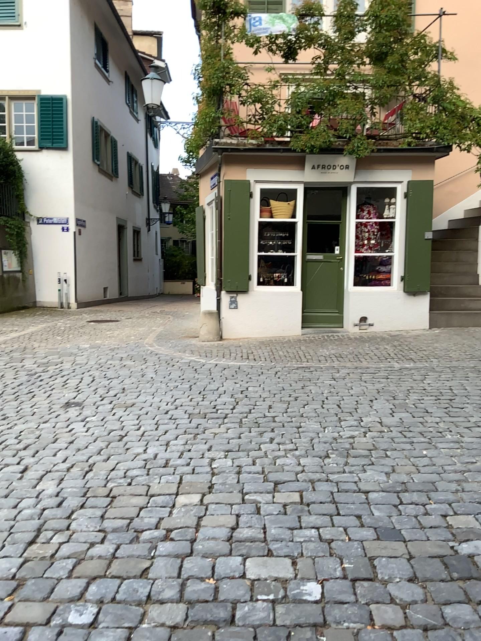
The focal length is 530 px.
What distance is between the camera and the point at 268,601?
6.79ft

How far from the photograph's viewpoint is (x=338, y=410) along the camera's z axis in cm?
448

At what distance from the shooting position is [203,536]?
8.36ft

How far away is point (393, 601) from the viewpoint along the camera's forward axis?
6.77ft

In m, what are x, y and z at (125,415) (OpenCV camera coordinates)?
(-0.97, 0.81, 4.45)

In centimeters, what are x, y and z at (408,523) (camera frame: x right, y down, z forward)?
(83, 101, 263)

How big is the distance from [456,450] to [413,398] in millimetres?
1268

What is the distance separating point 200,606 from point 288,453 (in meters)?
1.59

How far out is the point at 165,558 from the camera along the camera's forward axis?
2383 millimetres

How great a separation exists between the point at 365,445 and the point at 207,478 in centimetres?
116

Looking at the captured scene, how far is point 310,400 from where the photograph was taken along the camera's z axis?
189 inches

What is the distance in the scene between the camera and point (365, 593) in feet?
6.92

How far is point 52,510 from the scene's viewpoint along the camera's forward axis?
2844mm

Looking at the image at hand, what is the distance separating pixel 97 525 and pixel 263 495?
2.90 feet

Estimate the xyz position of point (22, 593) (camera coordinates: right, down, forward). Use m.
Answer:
(-0.89, 1.12, 2.16)

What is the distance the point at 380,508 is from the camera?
279 centimetres
